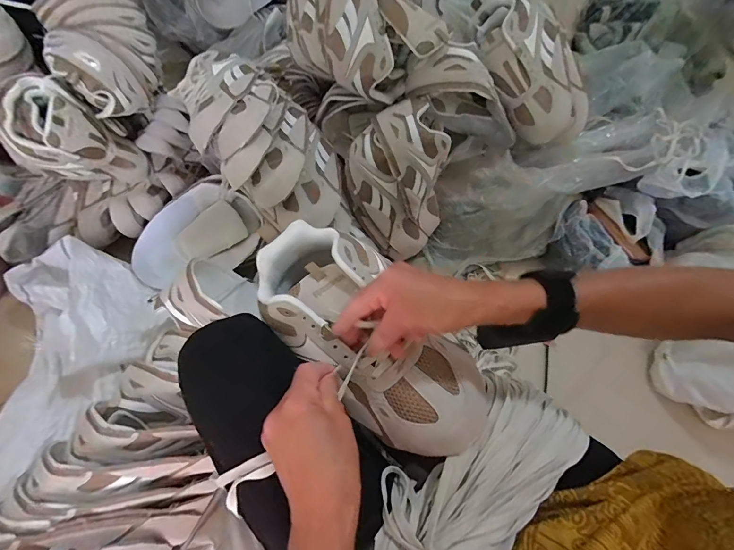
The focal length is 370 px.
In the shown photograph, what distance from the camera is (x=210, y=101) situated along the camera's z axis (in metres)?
0.584

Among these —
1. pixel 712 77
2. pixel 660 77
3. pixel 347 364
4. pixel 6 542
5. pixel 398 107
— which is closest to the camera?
pixel 347 364

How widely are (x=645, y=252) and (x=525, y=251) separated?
0.708ft

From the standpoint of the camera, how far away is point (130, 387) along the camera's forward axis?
51.4cm

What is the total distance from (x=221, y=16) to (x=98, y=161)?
0.484 metres

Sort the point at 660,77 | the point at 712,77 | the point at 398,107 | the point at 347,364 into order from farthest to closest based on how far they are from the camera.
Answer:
the point at 712,77
the point at 660,77
the point at 398,107
the point at 347,364

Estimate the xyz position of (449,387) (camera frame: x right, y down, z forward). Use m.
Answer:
(0.073, 0.100, 0.328)

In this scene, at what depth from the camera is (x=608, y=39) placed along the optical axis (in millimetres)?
970

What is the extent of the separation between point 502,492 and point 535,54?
0.684 m

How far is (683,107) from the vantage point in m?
0.858

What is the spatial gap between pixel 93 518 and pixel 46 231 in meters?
0.576

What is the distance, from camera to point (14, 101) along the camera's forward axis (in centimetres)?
56.4

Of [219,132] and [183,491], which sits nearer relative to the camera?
[183,491]

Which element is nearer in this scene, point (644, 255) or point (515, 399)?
point (515, 399)

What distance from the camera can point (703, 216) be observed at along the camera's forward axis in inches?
28.37

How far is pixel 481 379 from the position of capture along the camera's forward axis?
0.355 m

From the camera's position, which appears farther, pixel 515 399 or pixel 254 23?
pixel 254 23

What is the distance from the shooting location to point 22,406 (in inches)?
22.74

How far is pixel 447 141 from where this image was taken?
24.57 inches

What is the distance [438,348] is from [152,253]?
24.14 inches

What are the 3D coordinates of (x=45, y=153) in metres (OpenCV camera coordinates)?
(-0.518, -0.196, 0.592)

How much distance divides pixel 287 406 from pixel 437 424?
13.7cm

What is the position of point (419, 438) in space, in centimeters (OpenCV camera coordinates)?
(4.6, 14.4, 32.2)
